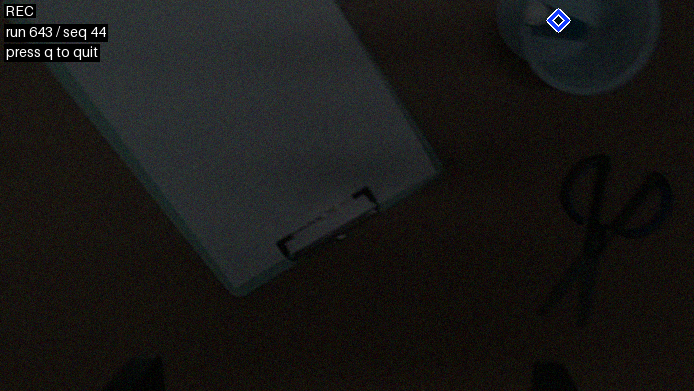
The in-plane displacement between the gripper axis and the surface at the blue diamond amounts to 12.4 centimetres to the right and 11.6 centimetres up.
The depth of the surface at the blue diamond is 41.9 centimetres.
